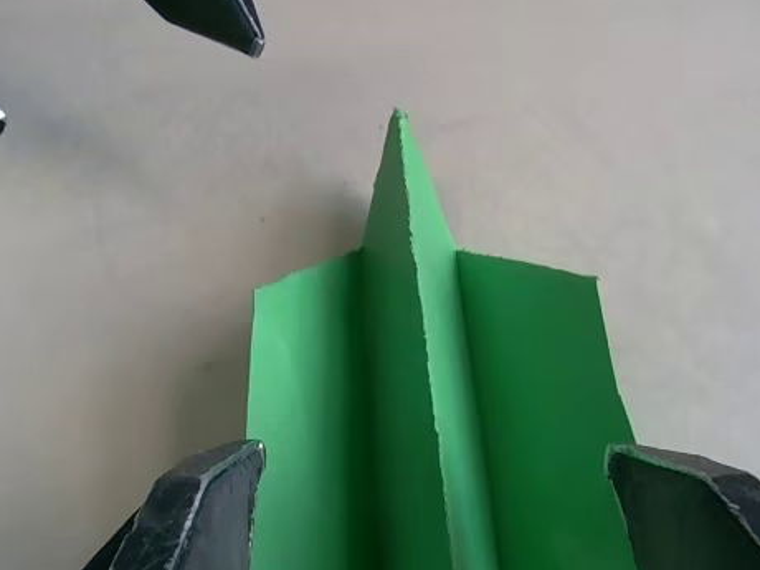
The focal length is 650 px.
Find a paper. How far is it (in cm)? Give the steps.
Location: (438, 412)
Edge pixels: (250, 417), (613, 379)
Size in the image = √((613 − 250)² + (417 − 379)²) = 365 px
Physical size ≈ 7.3 cm
Depth = focal length × physical size ÷ size in the image = 650 × 7.3 ÷ 365 = 13.0 cm
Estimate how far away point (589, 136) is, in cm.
21.2
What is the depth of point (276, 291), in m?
0.146
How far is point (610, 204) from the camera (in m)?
0.195
